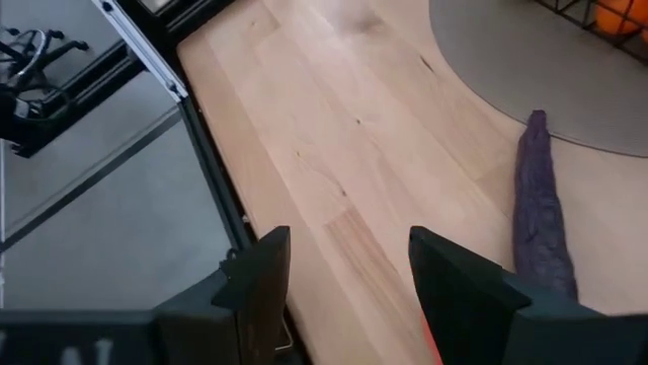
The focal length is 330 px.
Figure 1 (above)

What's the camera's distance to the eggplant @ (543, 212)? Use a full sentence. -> The scene depth at the eggplant @ (543, 212) is 21.9 cm.
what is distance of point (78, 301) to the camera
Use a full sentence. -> The estimated depth of point (78, 301) from the camera is 151.4 cm.
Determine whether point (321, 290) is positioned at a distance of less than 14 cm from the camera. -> no
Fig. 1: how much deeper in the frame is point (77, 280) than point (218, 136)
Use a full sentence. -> The camera's distance to point (77, 280) is greater than its distance to point (218, 136) by 117.0 cm.
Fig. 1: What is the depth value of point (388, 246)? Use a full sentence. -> The distance between the lens and point (388, 246) is 27.8 cm.
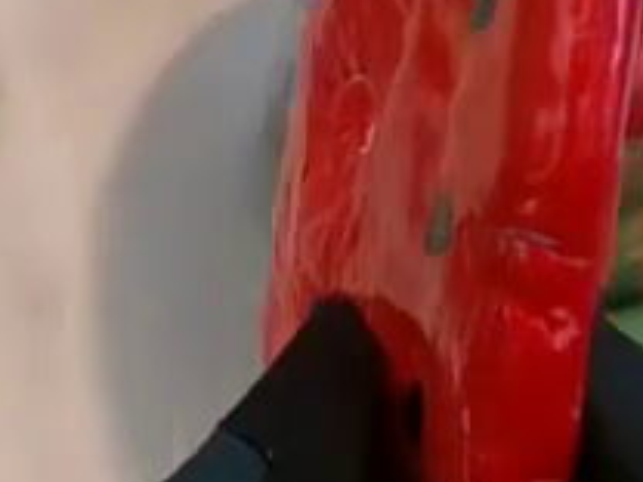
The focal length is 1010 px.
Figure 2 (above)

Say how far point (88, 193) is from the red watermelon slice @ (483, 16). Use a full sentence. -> The segment joining point (88, 193) and the red watermelon slice @ (483, 16) has a length of 32.0 cm.
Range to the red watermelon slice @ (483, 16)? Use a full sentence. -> Measured from the camera, the red watermelon slice @ (483, 16) is 7.7 cm away.
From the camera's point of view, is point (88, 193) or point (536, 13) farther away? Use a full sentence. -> Of point (536, 13) and point (88, 193), the more distant from the viewpoint is point (88, 193).
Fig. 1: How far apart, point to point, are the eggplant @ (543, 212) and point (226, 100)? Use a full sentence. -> The Euclidean distance from the eggplant @ (543, 212) to point (226, 100) measures 35.1 cm.
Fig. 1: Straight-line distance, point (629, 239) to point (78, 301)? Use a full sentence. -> Measured point to point, point (629, 239) and point (78, 301) are 193.1 cm apart.
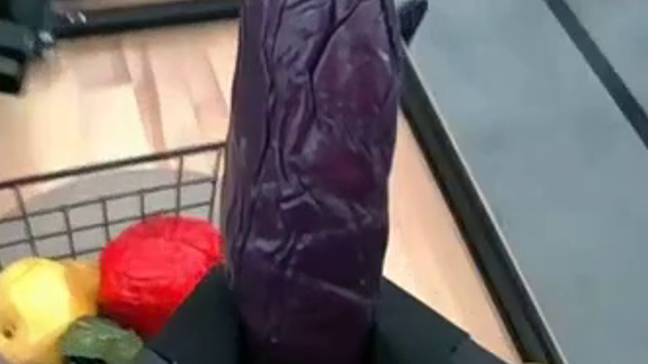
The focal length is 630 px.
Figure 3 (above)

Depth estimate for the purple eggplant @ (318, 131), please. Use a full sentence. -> From where the picture was taken, the purple eggplant @ (318, 131) is about 7.9 cm away.
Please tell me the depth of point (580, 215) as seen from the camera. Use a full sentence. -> The scene depth at point (580, 215) is 164.2 cm.
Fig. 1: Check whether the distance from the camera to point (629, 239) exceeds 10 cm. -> yes
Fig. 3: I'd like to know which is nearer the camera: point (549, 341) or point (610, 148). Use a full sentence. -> Out of point (549, 341) and point (610, 148), closest to the camera is point (549, 341).
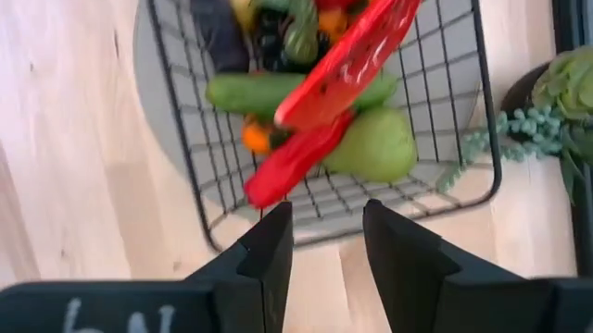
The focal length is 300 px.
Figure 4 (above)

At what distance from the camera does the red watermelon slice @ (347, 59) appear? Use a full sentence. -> The distance between the lens and the red watermelon slice @ (347, 59) is 20.7 cm.
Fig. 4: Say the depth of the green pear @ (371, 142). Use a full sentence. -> The range from the camera to the green pear @ (371, 142) is 26.4 cm.
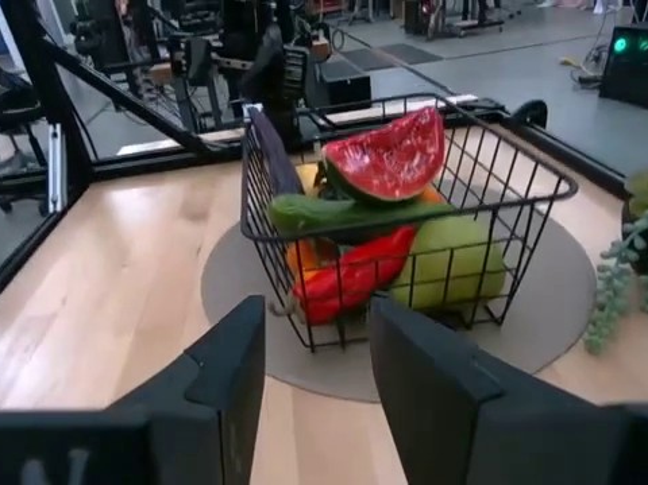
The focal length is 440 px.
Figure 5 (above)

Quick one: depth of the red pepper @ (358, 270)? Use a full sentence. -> The distance between the lens and the red pepper @ (358, 270) is 36.0 cm.
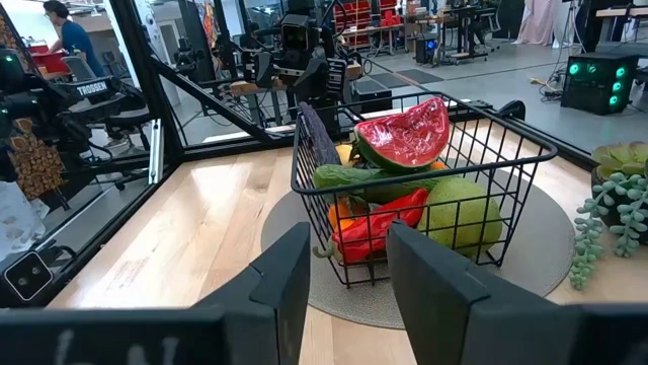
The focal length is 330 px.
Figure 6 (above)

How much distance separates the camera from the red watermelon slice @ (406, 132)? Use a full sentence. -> The camera's distance to the red watermelon slice @ (406, 132) comes out to 38.2 cm.
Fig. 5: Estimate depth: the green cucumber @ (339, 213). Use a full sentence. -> The distance from the camera to the green cucumber @ (339, 213) is 39.4 cm.
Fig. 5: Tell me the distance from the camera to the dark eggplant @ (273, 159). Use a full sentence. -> Relative to the camera, the dark eggplant @ (273, 159) sits at a depth of 48.2 cm.
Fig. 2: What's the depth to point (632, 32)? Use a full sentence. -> The z-distance from the camera to point (632, 32) is 7.1 cm.
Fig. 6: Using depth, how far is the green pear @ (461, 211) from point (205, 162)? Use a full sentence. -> In the real scene, the green pear @ (461, 211) and point (205, 162) are separated by 58.7 cm, point to point.
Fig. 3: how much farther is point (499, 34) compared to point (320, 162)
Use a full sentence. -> From the camera, point (499, 34) is more distant than point (320, 162) by 181.3 cm.
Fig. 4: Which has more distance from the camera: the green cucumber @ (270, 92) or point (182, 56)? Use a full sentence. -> Given point (182, 56) and the green cucumber @ (270, 92), the farther one from the lens is point (182, 56).
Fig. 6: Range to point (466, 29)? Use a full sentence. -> Relative to the camera, point (466, 29) sits at a depth of 526.7 cm.
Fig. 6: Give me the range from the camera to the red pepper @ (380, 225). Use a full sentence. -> The red pepper @ (380, 225) has a depth from the camera of 33.3 cm.
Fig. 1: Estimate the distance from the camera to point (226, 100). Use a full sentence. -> The photo places point (226, 100) at a depth of 41.1 cm.
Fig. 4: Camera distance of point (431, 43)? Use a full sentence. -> From where the picture was taken, point (431, 43) is about 33.7 cm away.
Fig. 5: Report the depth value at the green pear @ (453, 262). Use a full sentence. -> Measured from the camera, the green pear @ (453, 262) is 34.6 cm away.
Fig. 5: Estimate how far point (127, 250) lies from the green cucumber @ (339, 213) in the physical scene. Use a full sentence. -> The straight-line distance between the green cucumber @ (339, 213) and point (127, 250) is 29.5 cm.
